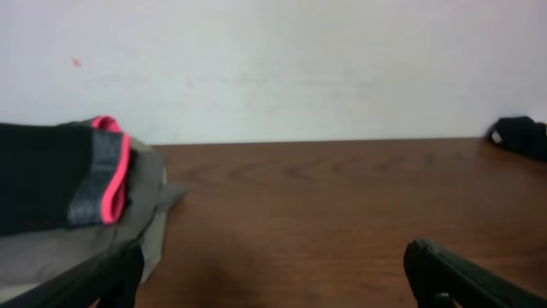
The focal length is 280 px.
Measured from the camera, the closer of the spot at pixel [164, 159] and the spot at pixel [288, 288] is the spot at pixel [288, 288].
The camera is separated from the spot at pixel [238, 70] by 515 mm.
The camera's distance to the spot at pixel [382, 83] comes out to 593 mm.
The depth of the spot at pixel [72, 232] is 318 mm.
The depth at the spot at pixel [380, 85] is 595 mm.
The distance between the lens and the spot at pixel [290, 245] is 416 mm.
